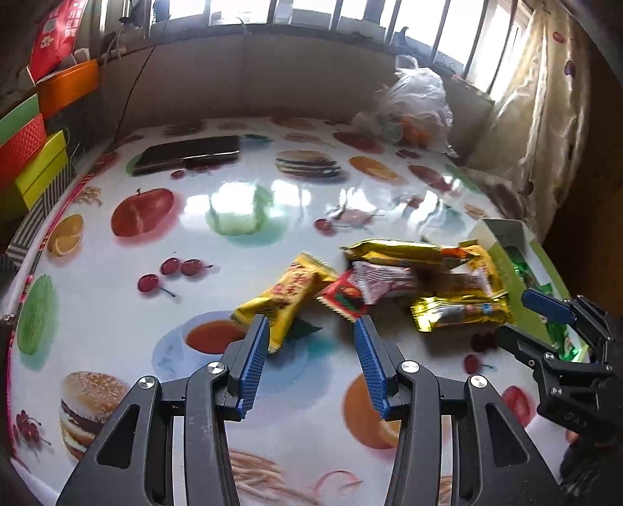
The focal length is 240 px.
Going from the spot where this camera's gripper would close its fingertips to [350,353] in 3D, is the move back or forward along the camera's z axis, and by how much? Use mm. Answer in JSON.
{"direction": "forward", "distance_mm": 28}

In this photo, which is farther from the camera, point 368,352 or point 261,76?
point 261,76

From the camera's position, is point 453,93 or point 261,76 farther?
point 453,93

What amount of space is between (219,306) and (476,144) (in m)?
0.839

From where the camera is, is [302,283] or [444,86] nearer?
[302,283]

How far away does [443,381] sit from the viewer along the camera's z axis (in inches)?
2.73

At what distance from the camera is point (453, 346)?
17.1 centimetres

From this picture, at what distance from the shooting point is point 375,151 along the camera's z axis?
1.283ft

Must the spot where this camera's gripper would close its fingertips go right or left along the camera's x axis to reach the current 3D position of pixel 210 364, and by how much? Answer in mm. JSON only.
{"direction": "left", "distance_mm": 36}

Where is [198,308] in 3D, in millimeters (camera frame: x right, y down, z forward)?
(-83, 34, 162)

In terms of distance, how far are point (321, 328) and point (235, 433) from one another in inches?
3.74

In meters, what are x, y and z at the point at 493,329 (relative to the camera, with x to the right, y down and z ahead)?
(0.189, 0.070, 0.186)

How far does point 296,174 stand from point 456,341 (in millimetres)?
262

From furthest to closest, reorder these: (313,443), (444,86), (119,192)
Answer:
(444,86), (119,192), (313,443)

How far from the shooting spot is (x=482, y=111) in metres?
0.509

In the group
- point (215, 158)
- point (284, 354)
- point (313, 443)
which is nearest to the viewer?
point (313, 443)

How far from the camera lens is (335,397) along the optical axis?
0.451 feet

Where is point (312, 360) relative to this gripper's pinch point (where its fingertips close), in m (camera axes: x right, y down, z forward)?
(0.002, 0.032, 0.021)

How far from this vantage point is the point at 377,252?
0.190 meters

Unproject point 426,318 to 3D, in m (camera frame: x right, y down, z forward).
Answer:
(0.091, 0.044, 0.168)

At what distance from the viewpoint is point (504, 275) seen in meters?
0.210

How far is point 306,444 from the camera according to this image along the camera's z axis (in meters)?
0.116

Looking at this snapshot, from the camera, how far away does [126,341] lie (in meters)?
0.132

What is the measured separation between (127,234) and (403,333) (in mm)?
273

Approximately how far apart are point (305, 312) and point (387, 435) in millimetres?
109

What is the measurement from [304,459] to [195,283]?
150 mm

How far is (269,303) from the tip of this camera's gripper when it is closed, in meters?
0.038
